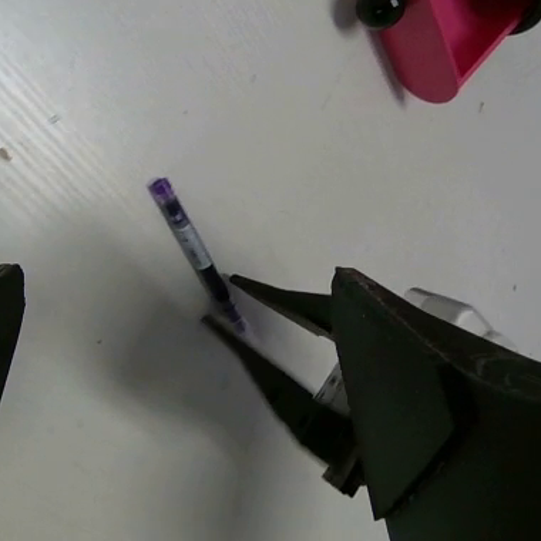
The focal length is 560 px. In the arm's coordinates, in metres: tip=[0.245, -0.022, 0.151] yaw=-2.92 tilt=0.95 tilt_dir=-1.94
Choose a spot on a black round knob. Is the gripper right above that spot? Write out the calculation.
Black round knob: pixel (383, 0)
Spot straight below the gripper: (1, 218)
Gap right in the picture ≈ 0.225 m
Gap up in the picture ≈ 0.120 m
Picture right, in the arm's axes = (cos(yaw), sin(yaw)) = (cos(-2.92), sin(-2.92)) = (-0.976, -0.220)
Picture up, in the arm's axes = (-sin(yaw), cos(yaw)) = (0.220, -0.976)
Move = gap right × picture right + gap up × picture up = 0.225 × (-0.976, -0.220) + 0.120 × (0.220, -0.976) = (-0.193, -0.167) m
New position = tip + move = (0.245, -0.022) + (-0.193, -0.167) = (0.052, -0.189) m
Length of the move = √((-0.193)² + (-0.167)²) = 0.255 m
Lined up (within 0.02 m)? 0.255 ≥ 0.02, so no
